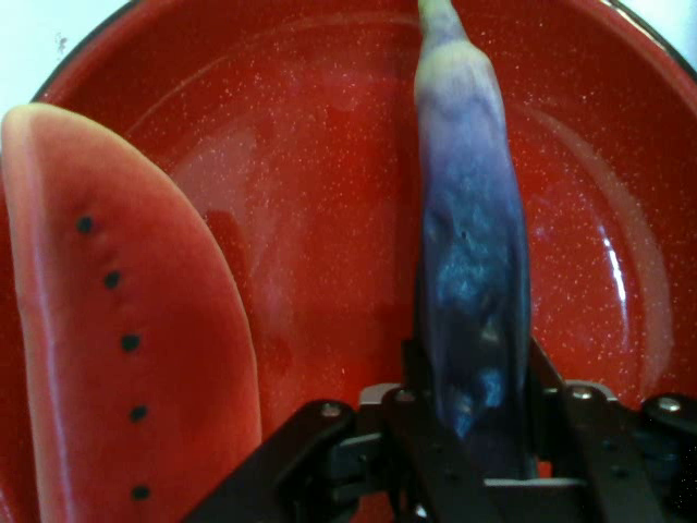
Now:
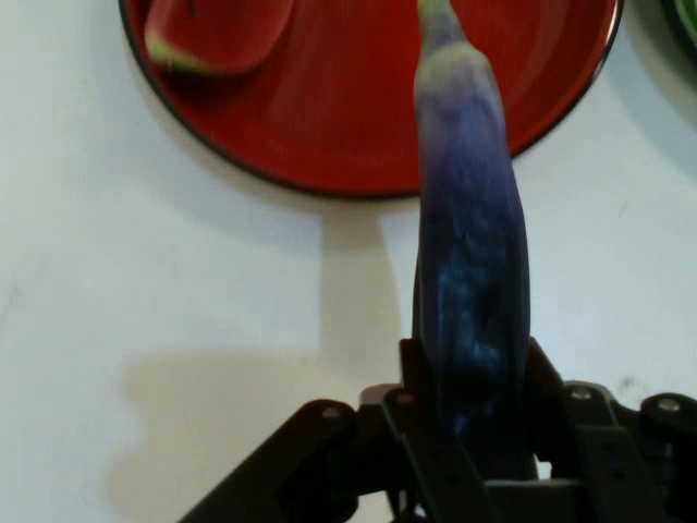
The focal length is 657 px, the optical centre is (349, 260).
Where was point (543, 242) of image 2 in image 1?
out of view
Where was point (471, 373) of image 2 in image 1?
moved
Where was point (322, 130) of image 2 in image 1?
out of view
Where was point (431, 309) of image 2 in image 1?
moved
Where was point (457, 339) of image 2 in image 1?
moved
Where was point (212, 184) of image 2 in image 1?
out of view
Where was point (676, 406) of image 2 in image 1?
on the gripper
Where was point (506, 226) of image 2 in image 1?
moved
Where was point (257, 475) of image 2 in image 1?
on the gripper
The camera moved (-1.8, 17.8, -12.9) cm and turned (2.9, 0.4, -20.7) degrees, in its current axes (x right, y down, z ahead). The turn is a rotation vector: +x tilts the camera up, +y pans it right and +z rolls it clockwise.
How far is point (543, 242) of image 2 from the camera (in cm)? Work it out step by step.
Match in image 1: out of view, so can't triangulate
Depth ≈ 32.9 cm
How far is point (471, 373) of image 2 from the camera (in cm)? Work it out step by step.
Match in image 1: it moved, so can't triangulate
Depth ≈ 15.1 cm
